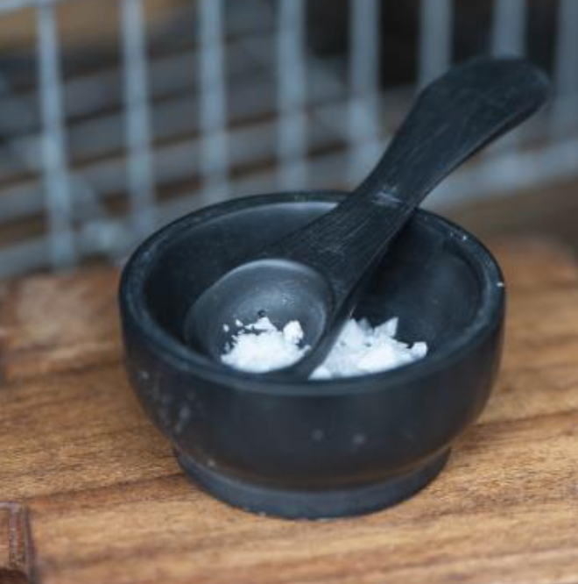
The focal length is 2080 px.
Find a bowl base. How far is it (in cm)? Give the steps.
Location: (311, 499)
Opposite edges: (203, 488), (434, 478)
Apparent size = √((434 − 203)² + (488 − 478)²) = 231 px
Actual size ≈ 4.6 cm
Distance from the camera = focal length × actual size / apparent size = 2080 × 4.6 / 231 = 41.4 cm
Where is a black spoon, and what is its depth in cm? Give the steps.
Location: (369, 213)
Opposite edges: (214, 358), (526, 63)
Apparent size = √((526 − 214)² + (358 − 63)²) = 429 px
Actual size ≈ 8.7 cm
Distance from the camera = focal length × actual size / apparent size = 2080 × 8.7 / 429 = 42.2 cm
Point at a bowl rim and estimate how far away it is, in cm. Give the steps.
Location: (281, 382)
Opposite edges: (118, 301), (502, 314)
Apparent size = √((502 − 118)² + (314 − 301)²) = 384 px
Actual size ≈ 7.3 cm
Distance from the camera = focal length × actual size / apparent size = 2080 × 7.3 / 384 = 39.5 cm
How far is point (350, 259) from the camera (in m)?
0.413
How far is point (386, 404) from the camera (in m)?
0.383
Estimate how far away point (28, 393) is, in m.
0.463
